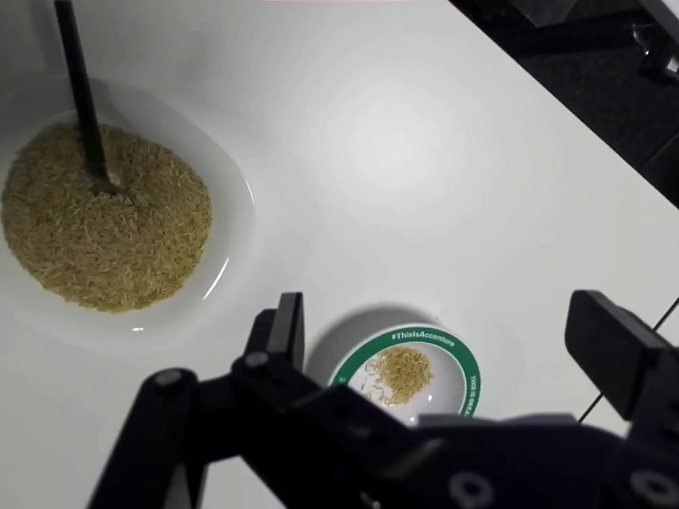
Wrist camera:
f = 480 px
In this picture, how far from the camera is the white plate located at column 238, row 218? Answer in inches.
The white plate located at column 238, row 218 sits about 16.2 in away.
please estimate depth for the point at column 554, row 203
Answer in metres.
I'd estimate 0.504 m.
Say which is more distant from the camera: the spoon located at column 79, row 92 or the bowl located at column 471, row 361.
The bowl lies farther out.
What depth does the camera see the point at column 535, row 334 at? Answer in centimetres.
Roughly 55.1 cm.
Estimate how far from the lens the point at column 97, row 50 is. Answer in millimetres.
Estimated at 371 mm.
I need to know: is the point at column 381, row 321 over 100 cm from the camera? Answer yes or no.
No.
